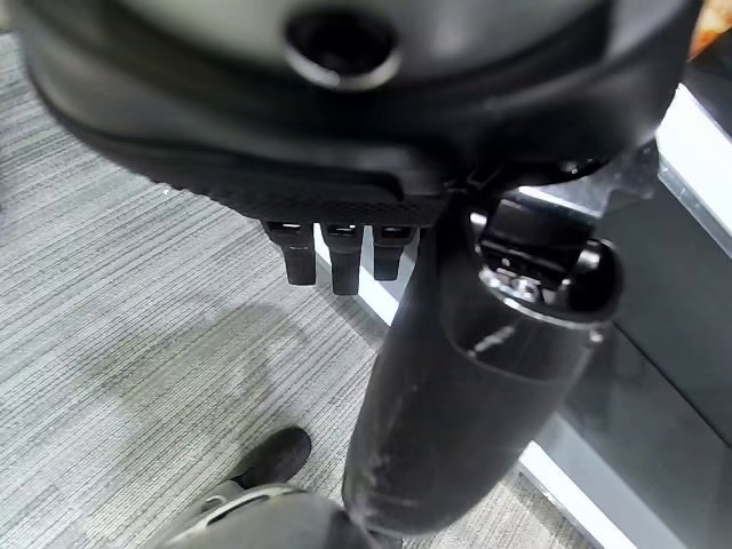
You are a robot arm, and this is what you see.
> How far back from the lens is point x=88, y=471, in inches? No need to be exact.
20
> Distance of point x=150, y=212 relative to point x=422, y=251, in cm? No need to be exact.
70
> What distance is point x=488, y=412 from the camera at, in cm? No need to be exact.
7
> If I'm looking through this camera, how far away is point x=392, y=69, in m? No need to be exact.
0.04
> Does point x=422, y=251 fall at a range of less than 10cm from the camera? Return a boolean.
true
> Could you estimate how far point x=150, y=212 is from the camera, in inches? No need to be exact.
24
